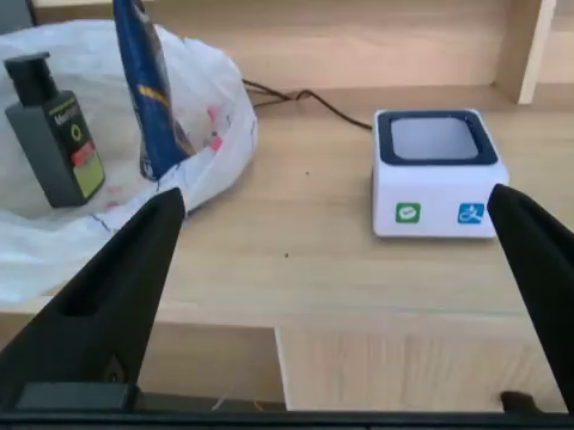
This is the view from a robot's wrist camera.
Let's figure out how wide the bottle is. (Unit: meters) Round it.
Answer: 0.06
The bottle and the scanner: which of them is farther from the lens?
Answer: bottle
What's the camera's distance to the tube? (Unit: meters) Round it.
Answer: 0.31
